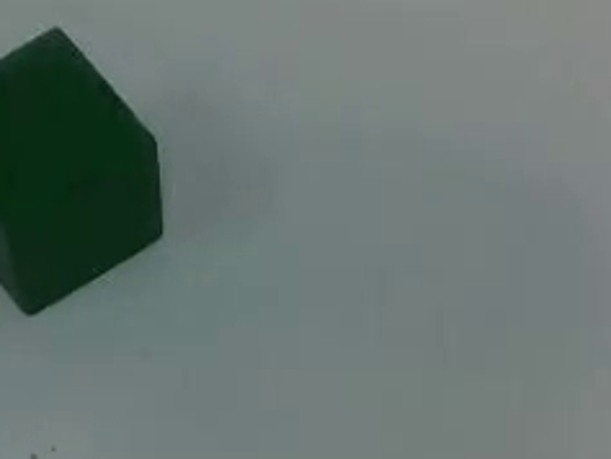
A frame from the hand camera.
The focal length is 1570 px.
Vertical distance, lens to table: 39.3 cm
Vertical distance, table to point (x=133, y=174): 4.1 cm
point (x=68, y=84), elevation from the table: 4.9 cm
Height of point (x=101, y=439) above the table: 0.0 cm
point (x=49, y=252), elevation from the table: 2.7 cm
